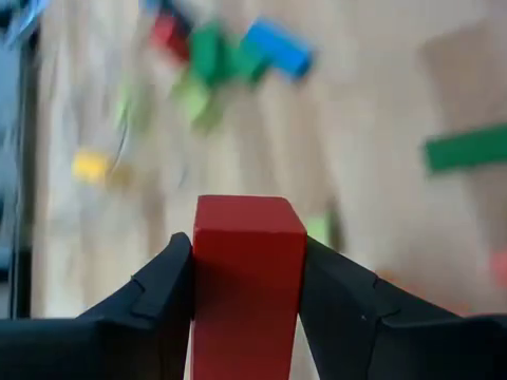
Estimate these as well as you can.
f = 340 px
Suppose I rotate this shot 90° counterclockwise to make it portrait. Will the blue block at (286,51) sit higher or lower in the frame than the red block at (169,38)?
higher

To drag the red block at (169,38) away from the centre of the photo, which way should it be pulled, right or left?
left

